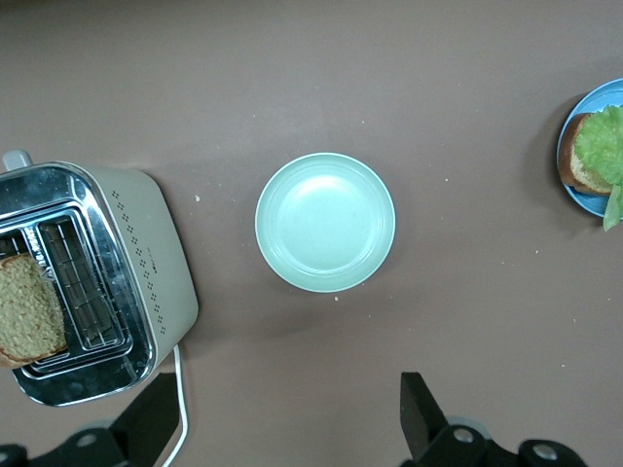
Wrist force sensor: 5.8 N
What is the distance between the camera and the mint plate at (325, 222)? In inches, please. A rough figure will do.
22
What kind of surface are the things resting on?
They are on a plain greyish-brown surface with a few small crumbs or specks on it.
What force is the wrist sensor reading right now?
The wrist force sensor reads 5.8 N.
The mint plate at (325, 222) — how wide is it in reality? In inches, please. A rough figure will do.
8
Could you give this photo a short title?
Toaster, bread and plates
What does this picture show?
A toaster with a slice of bread on it sits to the left of an empty mint plate, with a blue plate holding bread and lettuce at the right edge and black gripper parts at the bottom.
